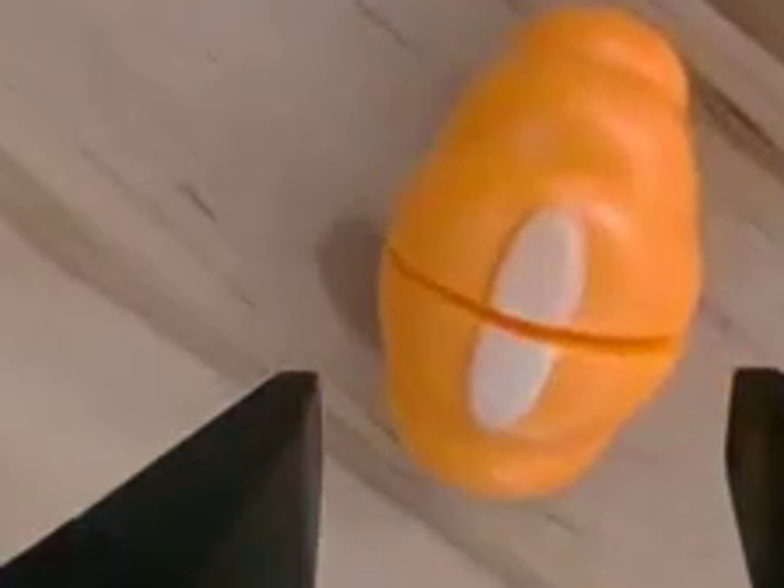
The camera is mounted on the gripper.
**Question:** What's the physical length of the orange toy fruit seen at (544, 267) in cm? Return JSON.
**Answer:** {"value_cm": 6.5}

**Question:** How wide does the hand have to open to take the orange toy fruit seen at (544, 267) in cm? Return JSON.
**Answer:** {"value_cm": 4.1}

